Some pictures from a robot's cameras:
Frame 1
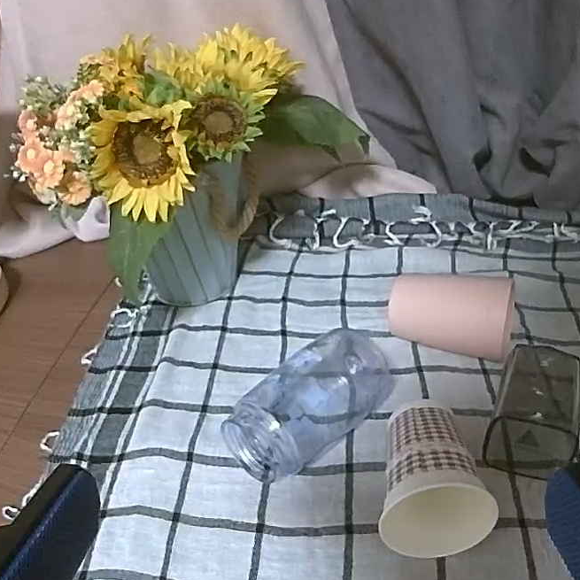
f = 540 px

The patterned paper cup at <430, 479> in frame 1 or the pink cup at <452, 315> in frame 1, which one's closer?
I'd say the patterned paper cup.
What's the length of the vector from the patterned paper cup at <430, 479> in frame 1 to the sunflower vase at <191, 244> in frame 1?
That's roughly 32.8 centimeters.
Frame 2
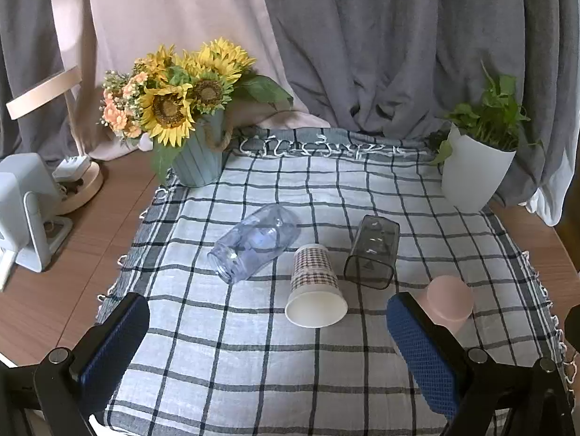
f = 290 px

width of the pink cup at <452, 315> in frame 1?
It measures about 6.9 centimeters.
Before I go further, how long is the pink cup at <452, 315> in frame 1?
11.5 centimeters.
